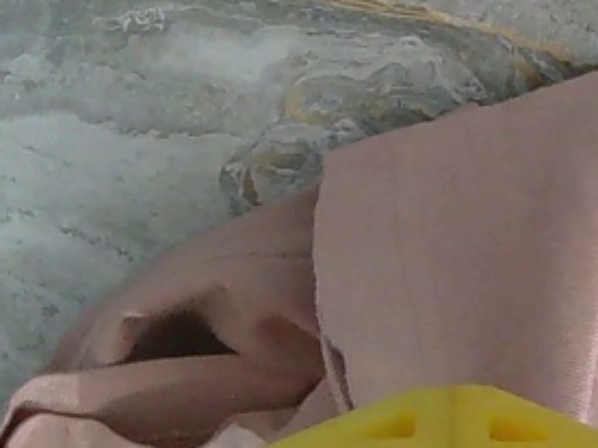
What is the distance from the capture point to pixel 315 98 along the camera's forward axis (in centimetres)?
24.5

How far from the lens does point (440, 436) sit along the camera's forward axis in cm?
8.0

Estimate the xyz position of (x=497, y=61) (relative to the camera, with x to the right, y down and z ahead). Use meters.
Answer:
(0.061, -0.050, 0.253)

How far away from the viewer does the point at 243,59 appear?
24.0 centimetres

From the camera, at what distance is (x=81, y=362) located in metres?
0.224

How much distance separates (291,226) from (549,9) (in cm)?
10.4

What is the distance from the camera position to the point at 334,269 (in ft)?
0.711

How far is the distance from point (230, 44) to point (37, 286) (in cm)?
8.2

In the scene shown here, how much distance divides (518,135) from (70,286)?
0.128 meters

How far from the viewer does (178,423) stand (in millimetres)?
231

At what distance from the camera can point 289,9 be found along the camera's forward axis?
0.785 feet

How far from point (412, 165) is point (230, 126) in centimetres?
5.2

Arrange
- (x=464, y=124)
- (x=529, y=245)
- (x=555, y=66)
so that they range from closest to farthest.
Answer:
(x=529, y=245)
(x=464, y=124)
(x=555, y=66)

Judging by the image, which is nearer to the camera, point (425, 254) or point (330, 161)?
point (425, 254)

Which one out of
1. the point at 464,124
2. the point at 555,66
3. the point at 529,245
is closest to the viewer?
the point at 529,245

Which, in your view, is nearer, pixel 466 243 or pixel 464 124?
pixel 466 243

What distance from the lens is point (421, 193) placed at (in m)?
0.224

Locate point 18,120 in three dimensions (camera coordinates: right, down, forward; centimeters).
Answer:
(-7.2, -2.8, 23.3)

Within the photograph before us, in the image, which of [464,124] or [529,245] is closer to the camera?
[529,245]

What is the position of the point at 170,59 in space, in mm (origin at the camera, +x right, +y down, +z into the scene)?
(-35, -45, 236)

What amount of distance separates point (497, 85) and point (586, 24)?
0.119 feet

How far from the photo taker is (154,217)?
0.244 m

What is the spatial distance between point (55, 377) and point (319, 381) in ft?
0.218
